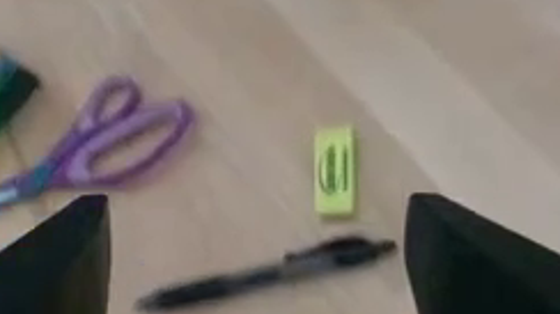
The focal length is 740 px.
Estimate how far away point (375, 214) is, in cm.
36.4
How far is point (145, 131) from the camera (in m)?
0.452
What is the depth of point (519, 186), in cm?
33.8
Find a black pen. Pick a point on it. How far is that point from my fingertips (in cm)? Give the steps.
Where the fingertips would meet: pixel (256, 222), depth ≈ 10.9 cm
Black pen: pixel (352, 250), depth ≈ 35.5 cm
Ahead = object depth − fingertip depth = 35.5 − 10.9 = 24.6 cm
Right of the fingertips ≈ 7.0 cm
Down from the fingertips ≈ 5.6 cm
Distance = √(ahead² + right² + down²) = √(24.6² + 7.0² + 5.6²) = 26.2 cm
